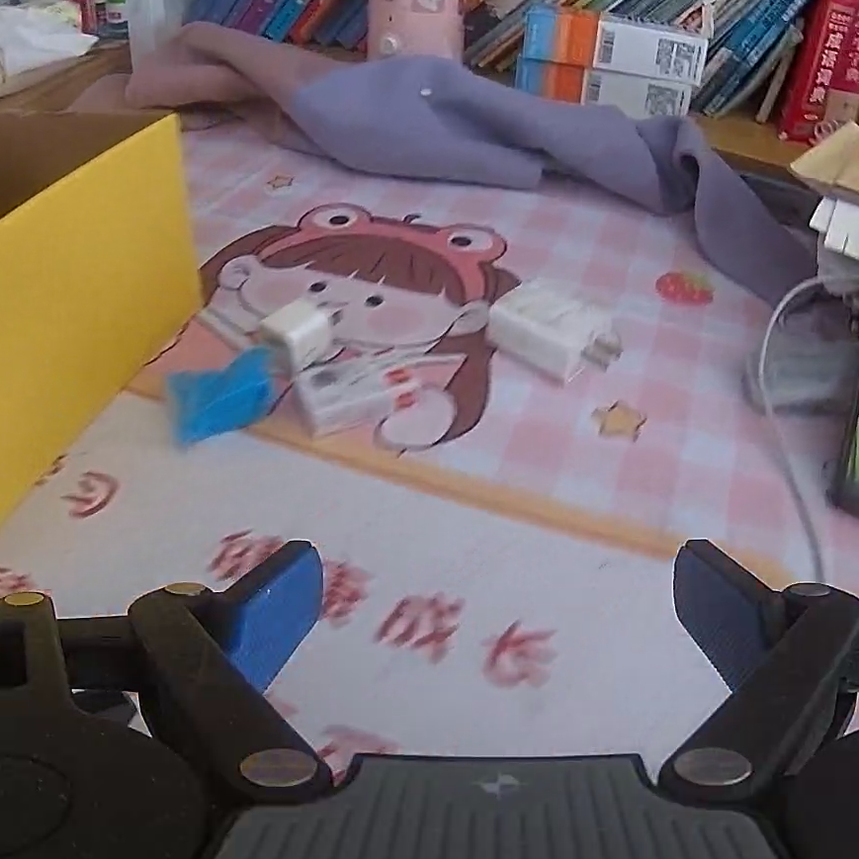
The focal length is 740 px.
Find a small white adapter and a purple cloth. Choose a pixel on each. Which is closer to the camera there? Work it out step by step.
Small white adapter: at (549, 328), depth ~ 36.7 cm
Purple cloth: at (411, 118), depth ~ 51.7 cm
Comparison: 36.7 < 51.7
Closer: small white adapter
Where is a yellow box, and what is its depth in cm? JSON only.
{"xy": [76, 279], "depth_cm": 29.1}
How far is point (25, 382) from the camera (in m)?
0.272
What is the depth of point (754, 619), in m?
0.096
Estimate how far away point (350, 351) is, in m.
0.383
